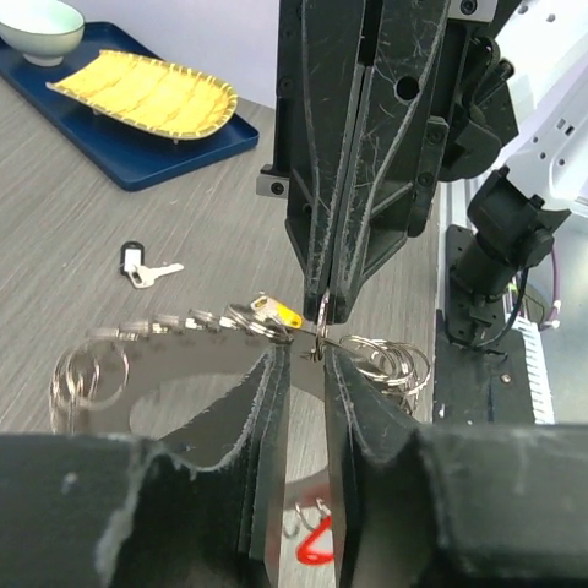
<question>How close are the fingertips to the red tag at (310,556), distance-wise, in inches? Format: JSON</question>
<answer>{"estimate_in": 9.9}</answer>
